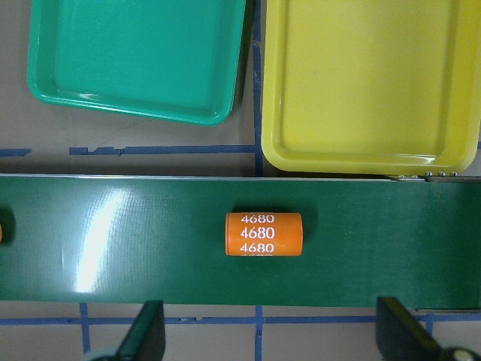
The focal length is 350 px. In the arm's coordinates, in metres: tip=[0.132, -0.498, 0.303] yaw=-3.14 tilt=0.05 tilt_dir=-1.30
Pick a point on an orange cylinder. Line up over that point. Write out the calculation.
Orange cylinder: pixel (256, 233)
Going straight down, the gripper lands at: (256, 222)
Gap right in the image ≈ 0.000 m
Gap up in the image ≈ -0.010 m
Image right, in the arm's axes = (cos(yaw), sin(yaw)) = (cos(-3.14), sin(-3.14)) = (-1.000, -0.002)
Image up, in the arm's axes = (-sin(yaw), cos(yaw)) = (0.002, -1.000)
Move = gap right × image right + gap up × image up = 0.000 × (-1.000, -0.002) + (-0.010) × (0.002, -1.000) = (0.000, 0.010) m
Goal = tip + move = (0.132, -0.498) + (0.000, 0.010) = (0.132, -0.488) m
Distance to move = √(0.000² + 0.010²) = 0.010 m
Lined up already (within 0.02 m)? 0.010 < 0.02, so yes
